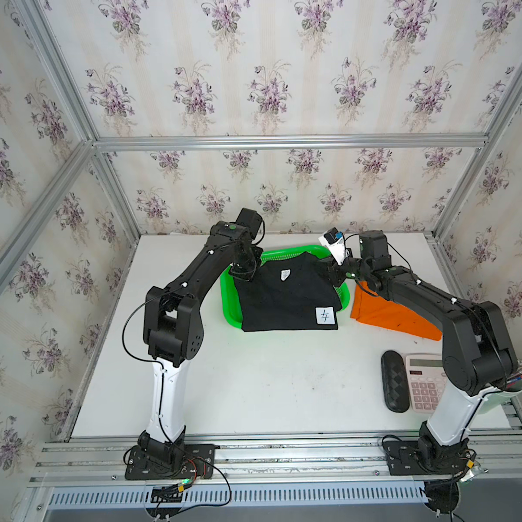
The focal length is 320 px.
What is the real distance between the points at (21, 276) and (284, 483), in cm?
76.5
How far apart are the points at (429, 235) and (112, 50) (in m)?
1.187
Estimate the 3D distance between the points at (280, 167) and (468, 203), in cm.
66.4
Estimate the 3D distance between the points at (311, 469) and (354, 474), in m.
0.099
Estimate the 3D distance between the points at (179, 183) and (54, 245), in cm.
43.2
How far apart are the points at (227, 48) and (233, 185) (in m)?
0.415
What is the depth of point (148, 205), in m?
1.175
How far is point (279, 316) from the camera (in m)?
0.895
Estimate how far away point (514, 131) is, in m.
0.897
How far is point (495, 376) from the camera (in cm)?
50.0
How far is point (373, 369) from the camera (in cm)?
89.1
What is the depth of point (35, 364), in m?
0.762
